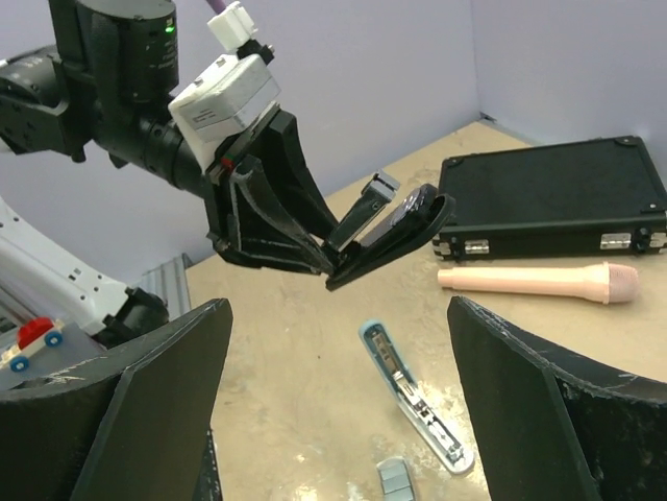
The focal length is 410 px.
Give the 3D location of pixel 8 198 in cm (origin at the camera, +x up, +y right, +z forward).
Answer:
(9.8, -56.2, 68.3)

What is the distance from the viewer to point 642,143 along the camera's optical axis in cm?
59.1

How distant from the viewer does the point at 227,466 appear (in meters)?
0.491

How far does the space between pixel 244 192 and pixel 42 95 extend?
162mm

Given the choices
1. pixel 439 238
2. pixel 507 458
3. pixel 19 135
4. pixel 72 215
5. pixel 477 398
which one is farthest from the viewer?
pixel 72 215

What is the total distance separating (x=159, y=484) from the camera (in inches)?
3.63

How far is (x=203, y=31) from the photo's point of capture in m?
0.658

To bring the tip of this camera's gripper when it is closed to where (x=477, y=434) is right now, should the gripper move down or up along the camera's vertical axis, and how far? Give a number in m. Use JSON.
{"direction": "down", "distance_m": 0.034}

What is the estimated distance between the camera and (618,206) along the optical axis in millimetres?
519

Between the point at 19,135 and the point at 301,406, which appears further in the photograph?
the point at 301,406

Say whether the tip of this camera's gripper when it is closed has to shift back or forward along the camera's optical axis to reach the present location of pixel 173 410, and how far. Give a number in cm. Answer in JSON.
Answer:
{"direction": "back", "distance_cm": 5.1}

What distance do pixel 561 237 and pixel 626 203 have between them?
89mm

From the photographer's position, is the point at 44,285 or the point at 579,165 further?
the point at 579,165

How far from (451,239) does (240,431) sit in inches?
15.09

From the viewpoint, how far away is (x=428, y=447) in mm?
438

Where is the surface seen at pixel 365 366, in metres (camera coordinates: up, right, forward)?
(-0.143, 0.031, 0.534)

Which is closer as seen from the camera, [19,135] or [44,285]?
[19,135]

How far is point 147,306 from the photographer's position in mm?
549

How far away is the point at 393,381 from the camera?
455mm

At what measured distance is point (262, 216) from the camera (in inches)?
11.06

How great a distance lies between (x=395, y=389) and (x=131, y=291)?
0.364 metres

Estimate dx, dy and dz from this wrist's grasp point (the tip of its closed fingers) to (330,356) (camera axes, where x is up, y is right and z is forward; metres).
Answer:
(-0.118, -0.013, 0.413)

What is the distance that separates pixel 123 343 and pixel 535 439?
54.6cm

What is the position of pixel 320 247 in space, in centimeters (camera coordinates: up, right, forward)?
(0.7, -1.6, 31.7)

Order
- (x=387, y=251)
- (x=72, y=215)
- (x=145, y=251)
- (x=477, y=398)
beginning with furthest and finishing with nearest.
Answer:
(x=145, y=251) → (x=72, y=215) → (x=387, y=251) → (x=477, y=398)

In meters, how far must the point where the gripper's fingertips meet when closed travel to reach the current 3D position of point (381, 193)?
0.121

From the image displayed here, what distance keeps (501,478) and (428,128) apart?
90.1 centimetres
